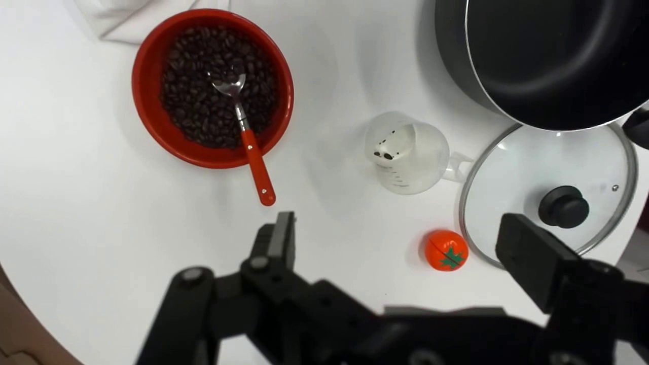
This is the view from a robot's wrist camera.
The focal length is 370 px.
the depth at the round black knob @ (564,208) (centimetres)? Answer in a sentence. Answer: The round black knob @ (564,208) is at a depth of 49.4 centimetres.
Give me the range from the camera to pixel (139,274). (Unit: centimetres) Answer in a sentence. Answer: Pixel (139,274) lies at roughly 52.8 centimetres from the camera.
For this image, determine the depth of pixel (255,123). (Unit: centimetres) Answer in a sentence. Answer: Pixel (255,123) has a depth from the camera of 43.5 centimetres.
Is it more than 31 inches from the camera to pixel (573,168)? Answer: No.
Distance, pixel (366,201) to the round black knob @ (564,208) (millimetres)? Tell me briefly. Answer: Straight-line distance, pixel (366,201) to the round black knob @ (564,208): 261 millimetres.
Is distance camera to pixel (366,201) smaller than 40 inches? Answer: Yes.
